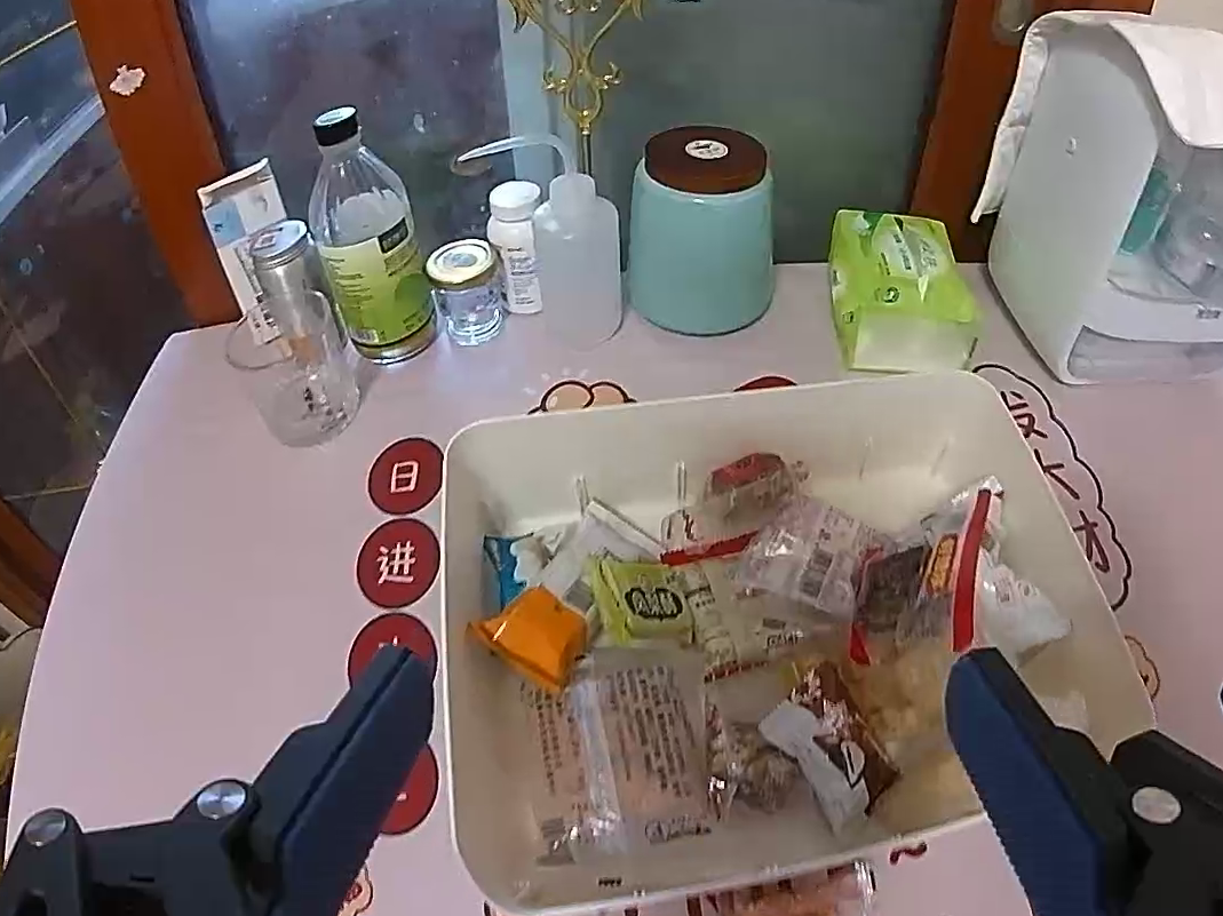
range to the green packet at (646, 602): 0.347 metres
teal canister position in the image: (700, 230)
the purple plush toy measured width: No purple plush toy in this image
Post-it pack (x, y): No Post-it pack visible
